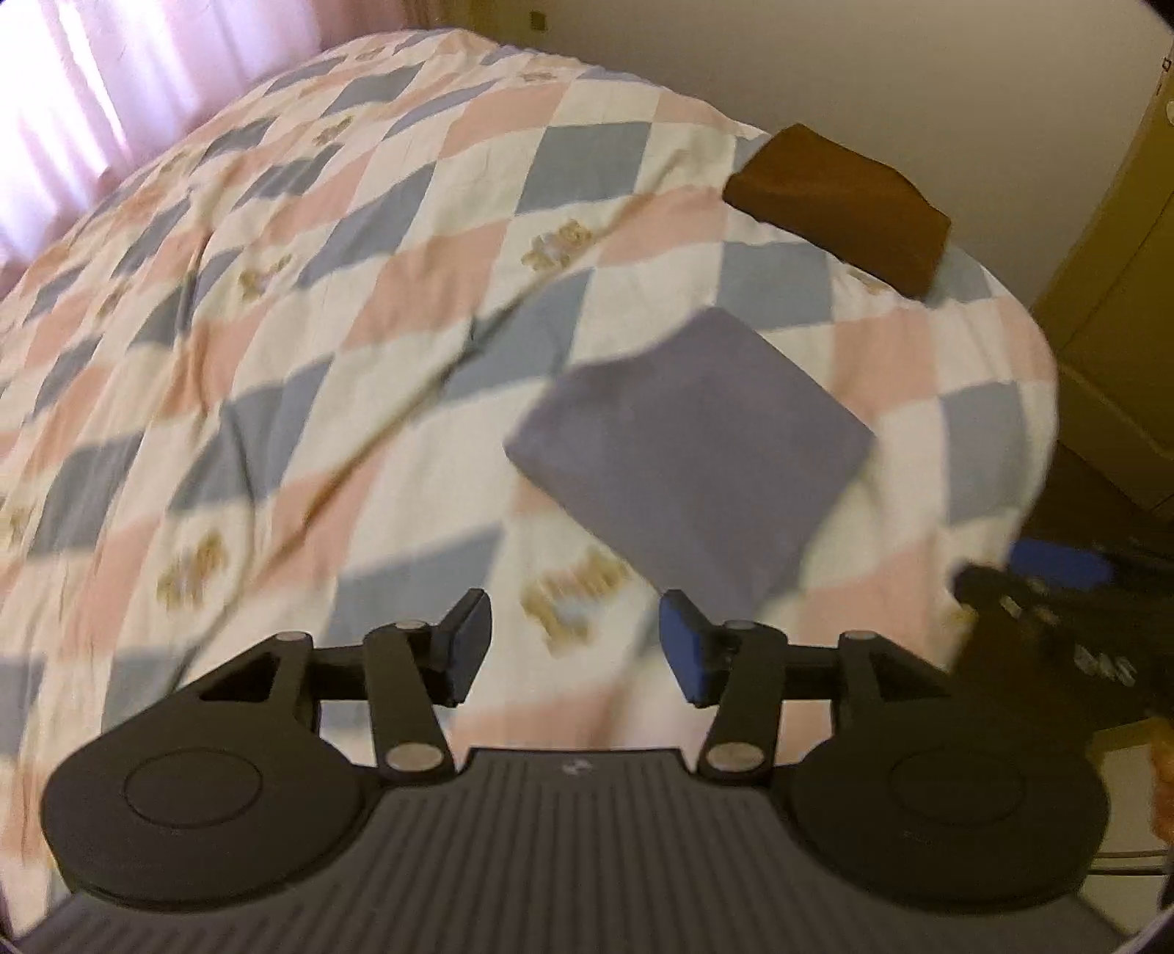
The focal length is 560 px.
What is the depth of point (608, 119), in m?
0.60
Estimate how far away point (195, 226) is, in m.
0.61
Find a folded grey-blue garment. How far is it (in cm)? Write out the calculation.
Location: (690, 456)
Edges: (591, 363), (808, 546)
Apparent size = √((808 - 591)² + (546 - 363)²) = 284 px
Real size ≈ 20.5 cm
Depth = focal length · real size / apparent size = 560 · 20.5 / 284 = 40.4 cm
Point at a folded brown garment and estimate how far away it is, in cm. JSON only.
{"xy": [841, 206], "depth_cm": 52.7}
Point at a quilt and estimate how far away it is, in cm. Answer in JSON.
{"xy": [294, 331], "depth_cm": 50.6}
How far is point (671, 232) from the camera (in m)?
0.55
